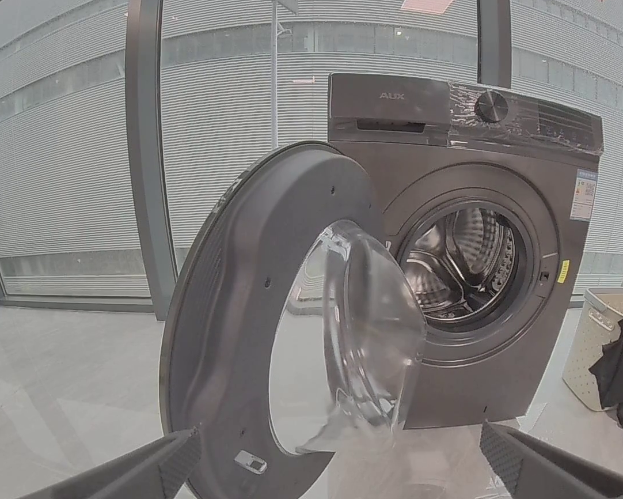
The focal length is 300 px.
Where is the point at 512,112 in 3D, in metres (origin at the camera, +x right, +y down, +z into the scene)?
(0.367, -0.266, 0.464)

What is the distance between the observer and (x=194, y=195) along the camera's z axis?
1.346m

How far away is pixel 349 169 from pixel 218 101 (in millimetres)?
1140

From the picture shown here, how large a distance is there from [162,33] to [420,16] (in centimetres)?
112.6

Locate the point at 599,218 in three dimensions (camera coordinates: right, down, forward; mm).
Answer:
(1589, -217, 1237)

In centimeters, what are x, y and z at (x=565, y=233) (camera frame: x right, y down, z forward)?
(54.4, -4.7, 51.6)

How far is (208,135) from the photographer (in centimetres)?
126.5

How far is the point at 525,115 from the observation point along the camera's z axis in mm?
463

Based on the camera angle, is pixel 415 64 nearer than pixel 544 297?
No

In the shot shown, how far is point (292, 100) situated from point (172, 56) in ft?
1.949

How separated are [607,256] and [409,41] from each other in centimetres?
163.4

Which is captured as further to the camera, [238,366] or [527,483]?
[238,366]

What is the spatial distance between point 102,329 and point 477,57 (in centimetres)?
212.0

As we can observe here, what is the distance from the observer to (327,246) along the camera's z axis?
0.293 meters

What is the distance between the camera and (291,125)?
1.234 meters

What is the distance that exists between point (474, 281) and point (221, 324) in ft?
2.806

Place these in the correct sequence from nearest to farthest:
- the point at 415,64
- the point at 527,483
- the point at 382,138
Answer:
the point at 527,483 → the point at 382,138 → the point at 415,64

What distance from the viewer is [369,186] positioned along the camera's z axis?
15.70 inches

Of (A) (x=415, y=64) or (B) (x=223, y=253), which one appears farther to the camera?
(A) (x=415, y=64)

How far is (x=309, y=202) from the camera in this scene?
260mm

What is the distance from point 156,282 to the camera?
1.297 metres

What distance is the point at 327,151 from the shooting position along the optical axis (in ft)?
1.010

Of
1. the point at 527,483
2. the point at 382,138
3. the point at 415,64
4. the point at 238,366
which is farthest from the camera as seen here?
the point at 415,64
